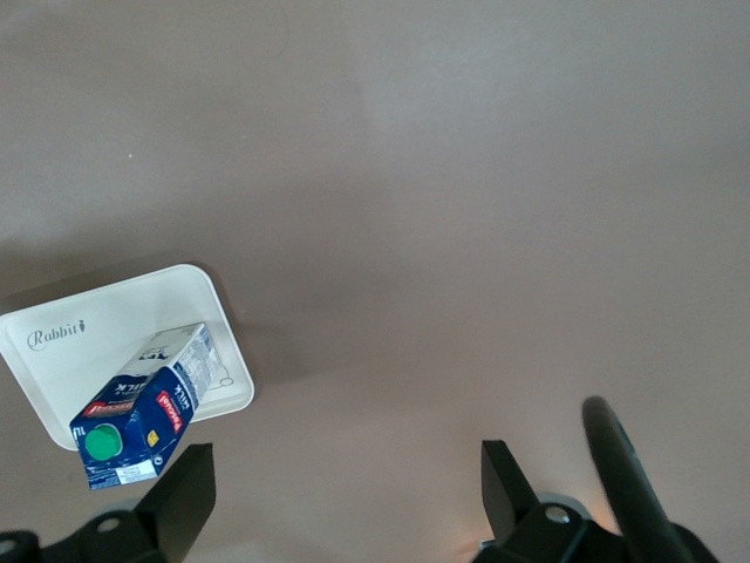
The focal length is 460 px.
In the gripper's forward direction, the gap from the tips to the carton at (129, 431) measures 0.246 metres.
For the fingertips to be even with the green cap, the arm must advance 0.243 metres.
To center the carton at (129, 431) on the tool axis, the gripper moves 0.218 metres to the left and 0.106 metres down.
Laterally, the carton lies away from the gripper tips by 0.218 metres to the left.
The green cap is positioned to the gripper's left.
